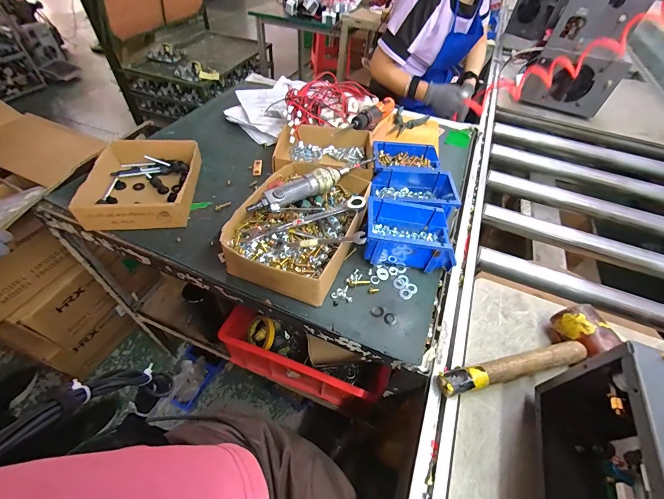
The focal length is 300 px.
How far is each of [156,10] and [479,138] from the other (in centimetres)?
190.9

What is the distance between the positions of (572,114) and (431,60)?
49.4cm

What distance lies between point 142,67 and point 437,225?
2.083 m

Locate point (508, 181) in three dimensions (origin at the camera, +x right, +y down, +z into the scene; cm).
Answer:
(46.1, -17.7, 78.5)

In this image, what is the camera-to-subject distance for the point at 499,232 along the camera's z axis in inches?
49.81

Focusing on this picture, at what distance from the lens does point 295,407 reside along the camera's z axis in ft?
3.388

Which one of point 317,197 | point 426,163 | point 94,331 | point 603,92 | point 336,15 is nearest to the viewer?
point 317,197

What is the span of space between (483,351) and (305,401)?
753mm

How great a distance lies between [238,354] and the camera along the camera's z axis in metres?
0.755

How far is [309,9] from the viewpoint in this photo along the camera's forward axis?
163.7 centimetres

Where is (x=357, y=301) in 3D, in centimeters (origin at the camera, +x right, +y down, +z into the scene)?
(4.1, 8.3, 48.2)

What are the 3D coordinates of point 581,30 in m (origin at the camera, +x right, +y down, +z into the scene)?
(0.708, -0.623, 0.853)

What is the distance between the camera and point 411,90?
3.210ft

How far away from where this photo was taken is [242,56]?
200.1cm

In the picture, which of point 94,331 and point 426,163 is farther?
point 94,331

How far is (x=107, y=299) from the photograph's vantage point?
96.1cm

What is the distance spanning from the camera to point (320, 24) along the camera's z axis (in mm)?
1669

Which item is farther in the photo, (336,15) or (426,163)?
(336,15)

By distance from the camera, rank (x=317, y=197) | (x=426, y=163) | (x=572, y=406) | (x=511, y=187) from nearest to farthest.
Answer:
(x=572, y=406)
(x=317, y=197)
(x=426, y=163)
(x=511, y=187)

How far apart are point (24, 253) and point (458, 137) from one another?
3.759 feet

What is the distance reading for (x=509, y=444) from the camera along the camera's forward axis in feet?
1.252

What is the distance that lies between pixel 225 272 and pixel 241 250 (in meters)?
0.052
